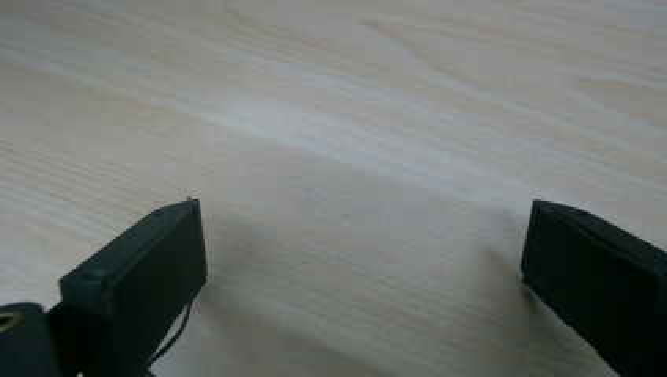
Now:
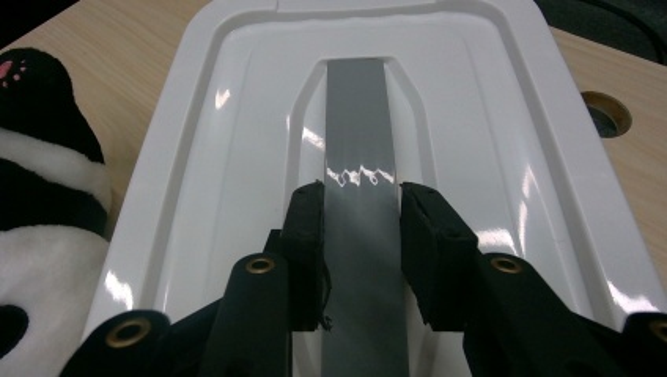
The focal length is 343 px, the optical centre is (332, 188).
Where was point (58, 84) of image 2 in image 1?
out of view
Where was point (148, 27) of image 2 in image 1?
out of view
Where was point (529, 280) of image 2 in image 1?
on the gripper
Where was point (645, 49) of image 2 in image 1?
out of view
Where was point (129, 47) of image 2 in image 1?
out of view
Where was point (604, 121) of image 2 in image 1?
out of view
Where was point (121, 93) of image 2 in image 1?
out of view
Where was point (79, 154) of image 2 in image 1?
out of view
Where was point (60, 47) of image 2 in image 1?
out of view
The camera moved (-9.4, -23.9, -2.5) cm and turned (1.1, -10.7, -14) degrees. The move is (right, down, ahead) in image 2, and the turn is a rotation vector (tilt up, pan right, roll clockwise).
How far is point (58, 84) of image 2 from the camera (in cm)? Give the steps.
Same point in image 1: out of view, so can't triangulate
Depth by eye ≈ 20.5 cm
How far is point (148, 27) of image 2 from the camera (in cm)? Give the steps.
Same point in image 1: out of view, so can't triangulate
Depth by eye ≈ 38.0 cm
